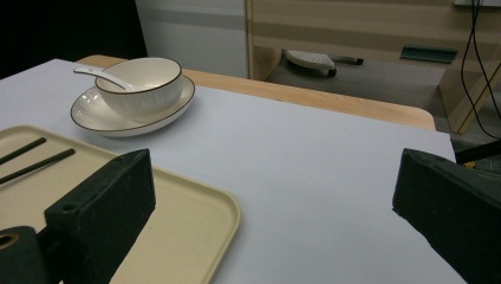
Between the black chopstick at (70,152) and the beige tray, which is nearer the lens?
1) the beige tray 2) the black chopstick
1
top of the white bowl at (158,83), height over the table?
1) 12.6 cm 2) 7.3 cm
2
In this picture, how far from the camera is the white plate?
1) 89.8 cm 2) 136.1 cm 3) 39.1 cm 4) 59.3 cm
3
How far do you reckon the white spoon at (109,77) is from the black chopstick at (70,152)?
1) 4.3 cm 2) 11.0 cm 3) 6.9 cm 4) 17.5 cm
2
